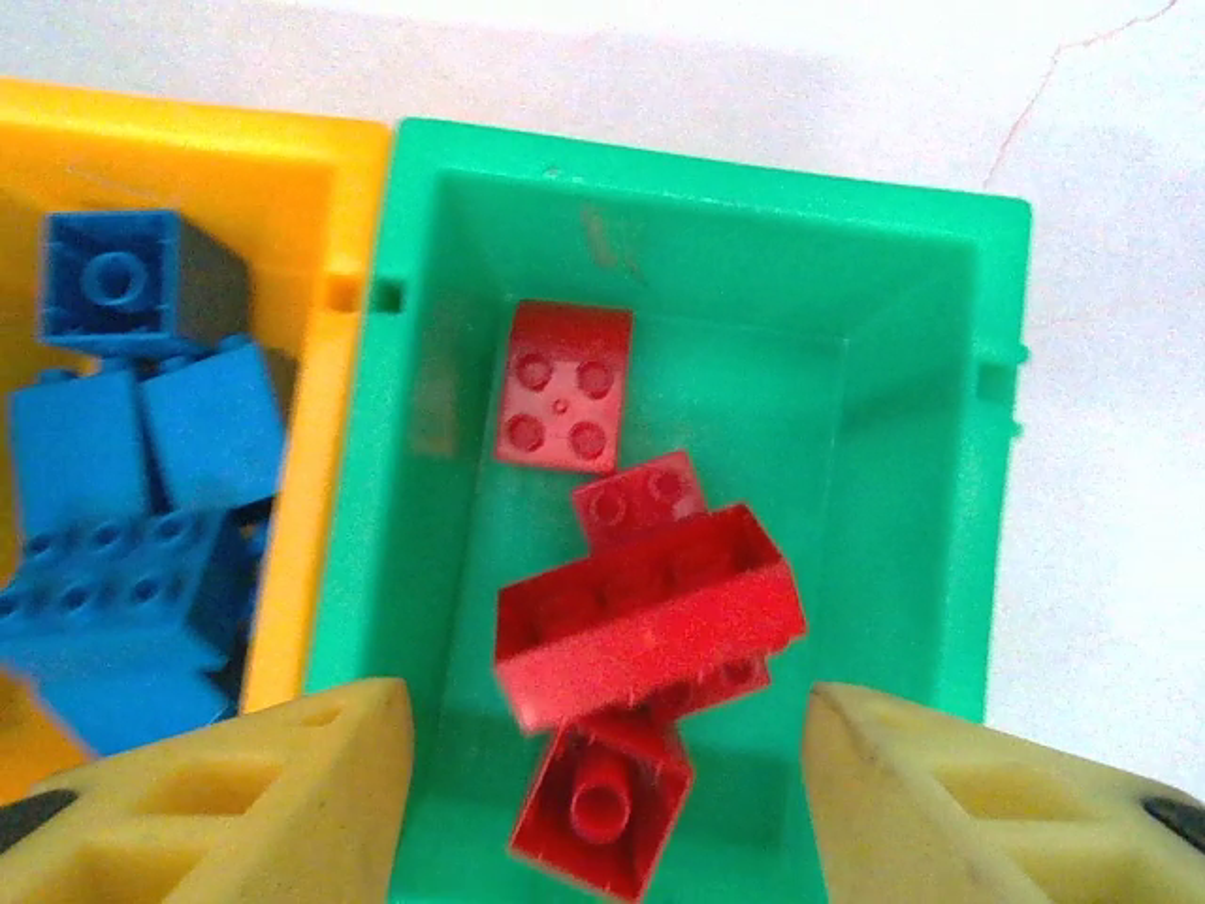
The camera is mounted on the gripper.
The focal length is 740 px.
Q1. Would a robot be mistaken if it reported that the red lego at pixel (567, 356) appears right of the blue lego at pixel (136, 287) in the camera image?
A1. no

Q2. Picture this frame reflected across its vertical center line. On which side of the red lego at pixel (567, 356), right or left, does the blue lego at pixel (136, 287) land?
A2. right

